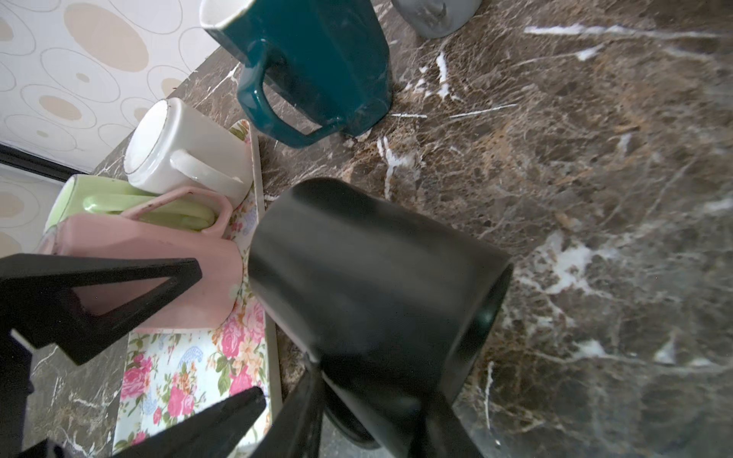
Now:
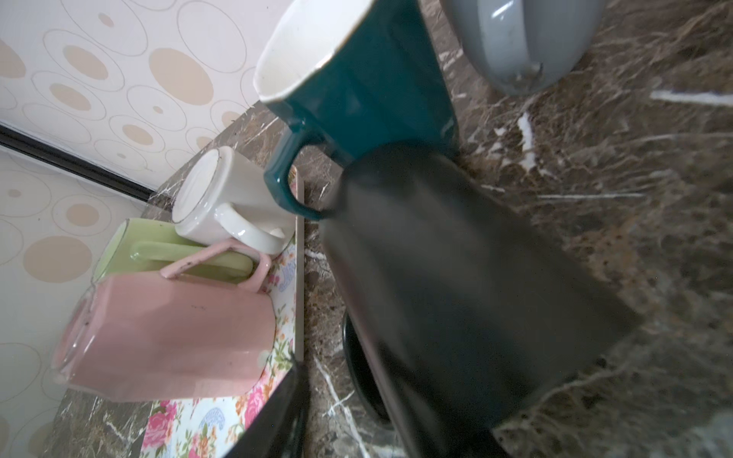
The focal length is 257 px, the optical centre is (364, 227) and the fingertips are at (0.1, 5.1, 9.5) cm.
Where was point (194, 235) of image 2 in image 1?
[150, 184]
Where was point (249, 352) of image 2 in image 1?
[220, 285]
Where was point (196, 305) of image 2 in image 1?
[162, 241]
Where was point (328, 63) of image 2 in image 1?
out of view
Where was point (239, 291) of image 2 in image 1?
[203, 236]
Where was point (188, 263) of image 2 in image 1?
[149, 206]
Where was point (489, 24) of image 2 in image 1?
out of view
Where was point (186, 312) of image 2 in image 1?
[153, 245]
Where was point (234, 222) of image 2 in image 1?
[192, 166]
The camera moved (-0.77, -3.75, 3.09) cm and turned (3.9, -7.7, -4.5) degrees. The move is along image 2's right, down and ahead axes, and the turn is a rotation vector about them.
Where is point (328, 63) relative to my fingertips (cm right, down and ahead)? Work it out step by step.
Match in image 1: out of view, so can't triangulate
Depth by eye ≈ 9.2 cm
Right of the camera ≈ -1.3 cm
Down from the camera ≈ -5.5 cm
From the fingertips = (right, down, depth) − fingertips = (-1.3, -5.5, 9.2) − (0.1, 5.1, 9.5) = (-1.4, -10.6, -0.3) cm
If I closed now, would that point be between the fingertips? no
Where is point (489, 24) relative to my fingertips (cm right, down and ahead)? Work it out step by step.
Match in image 1: out of view, so can't triangulate
Depth by eye ≈ 9.3 cm
Right of the camera ≈ 4.5 cm
Down from the camera ≈ -6.9 cm
From the fingertips = (right, down, depth) − fingertips = (4.5, -6.9, 9.3) − (0.1, 5.1, 9.5) = (4.4, -12.0, -0.2) cm
If I closed now, would that point be between the fingertips? no
